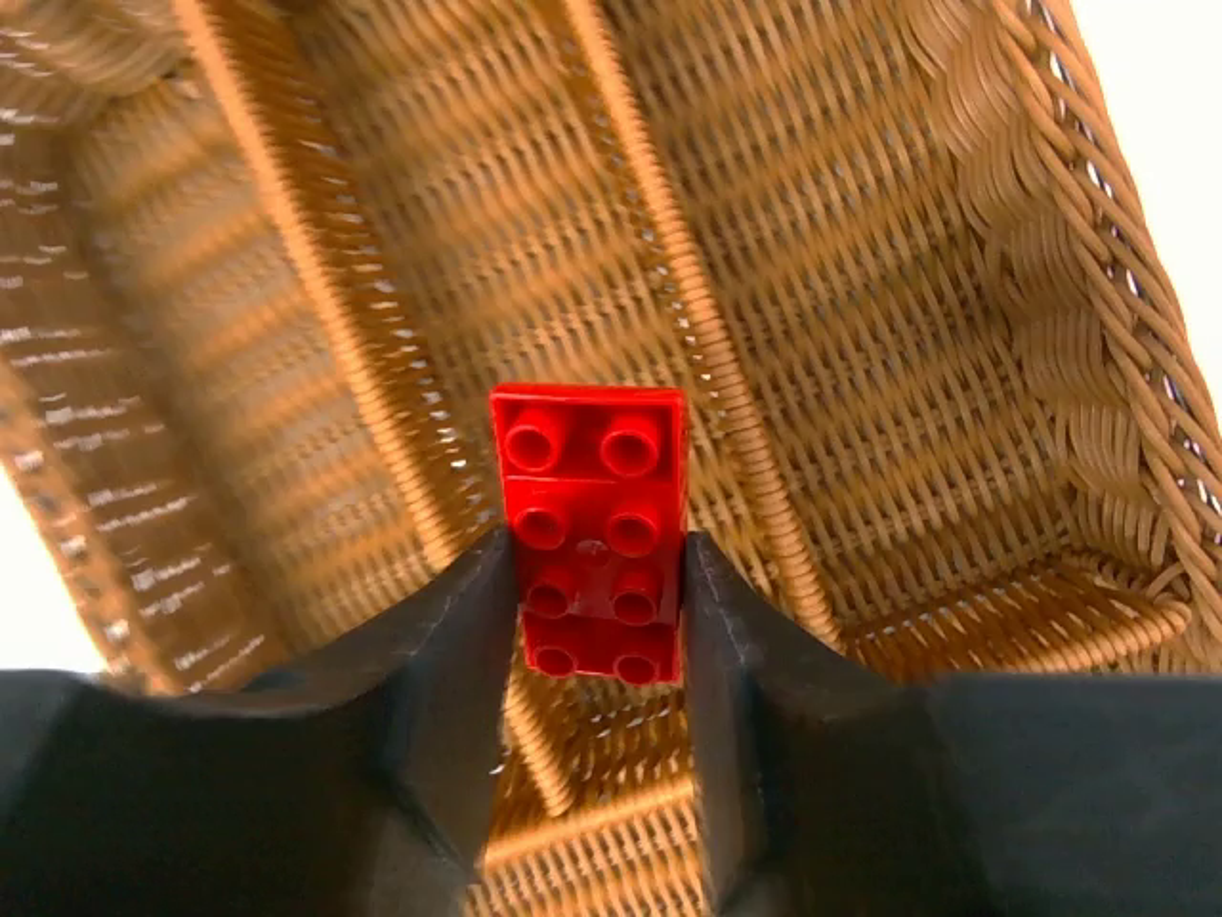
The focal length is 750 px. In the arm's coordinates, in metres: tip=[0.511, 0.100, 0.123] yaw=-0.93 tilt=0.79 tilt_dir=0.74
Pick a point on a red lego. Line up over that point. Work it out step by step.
Red lego: pixel (592, 457)
Spot straight below the gripper: (599, 547)
Error right in the picture ≈ 0.001 m
Error up in the picture ≈ 0.019 m
Picture right, in the arm's axes = (cos(yaw), sin(yaw)) = (cos(-0.93), sin(-0.93)) = (0.598, -0.802)
Picture up, in the arm's axes = (-sin(yaw), cos(yaw)) = (0.802, 0.598)
Move = error right × picture right + error up × picture up = 0.001 × (0.598, -0.802) + 0.019 × (0.802, 0.598) = (0.016, 0.011) m
New position = tip + move = (0.511, 0.100) + (0.016, 0.011) = (0.527, 0.111) m
Distance to move = √(0.016² + 0.011²) = 0.019 m
Lined up before moving (within 0.02 m)? 0.019 < 0.02, so yes
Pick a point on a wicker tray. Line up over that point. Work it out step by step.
Wicker tray: pixel (298, 224)
Spot straight below the gripper: (599, 547)
Error right in the picture ≈ -0.083 m
Error up in the picture ≈ 0.073 m
Picture right, in the arm's axes = (cos(yaw), sin(yaw)) = (cos(-0.93), sin(-0.93)) = (0.598, -0.802)
Picture up, in the arm's axes = (-sin(yaw), cos(yaw)) = (0.802, 0.598)
Move = error right × picture right + error up × picture up = -0.083 × (0.598, -0.802) + 0.073 × (0.802, 0.598) = (0.009, 0.110) m
New position = tip + move = (0.511, 0.100) + (0.009, 0.110) = (0.520, 0.210) m
Distance to move = √(0.009² + 0.110²) = 0.110 m
Lined up before moving (within 0.02 m)? 0.110 ≥ 0.02, so no
